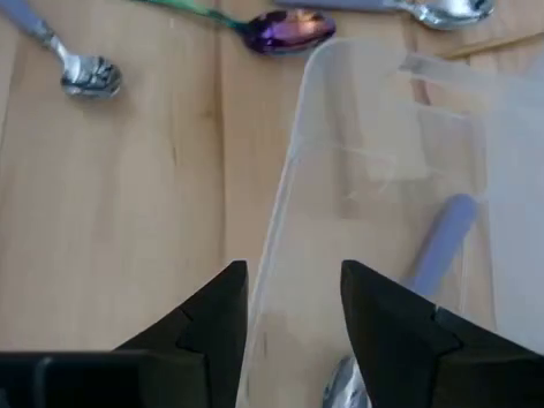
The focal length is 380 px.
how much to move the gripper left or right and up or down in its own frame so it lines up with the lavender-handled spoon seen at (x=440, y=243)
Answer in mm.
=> 97mm right; 44mm down.
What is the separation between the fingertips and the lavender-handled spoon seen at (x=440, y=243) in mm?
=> About 153mm.
